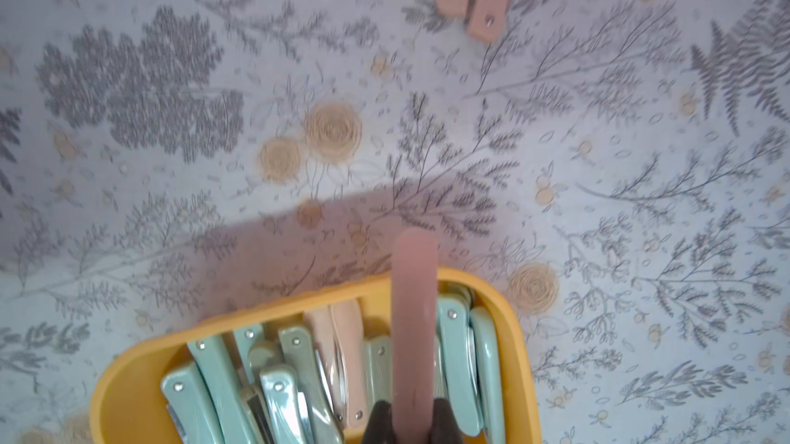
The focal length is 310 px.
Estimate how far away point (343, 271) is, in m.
0.229
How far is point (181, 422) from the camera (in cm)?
21.0
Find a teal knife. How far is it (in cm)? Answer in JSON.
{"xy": [190, 409], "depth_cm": 20.6}
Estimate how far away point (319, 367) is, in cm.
22.0
